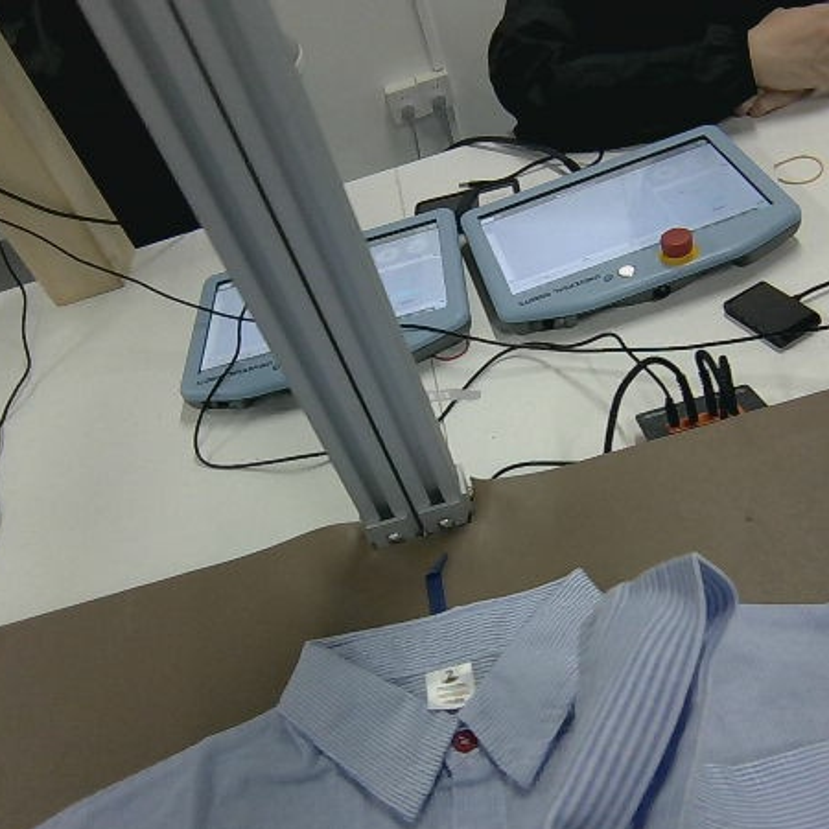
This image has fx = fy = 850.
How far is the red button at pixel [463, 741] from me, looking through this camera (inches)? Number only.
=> 16.9
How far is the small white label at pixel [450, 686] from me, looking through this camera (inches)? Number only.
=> 17.9
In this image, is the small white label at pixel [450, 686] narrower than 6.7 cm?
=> yep
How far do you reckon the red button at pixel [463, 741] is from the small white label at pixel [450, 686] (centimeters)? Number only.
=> 3.3
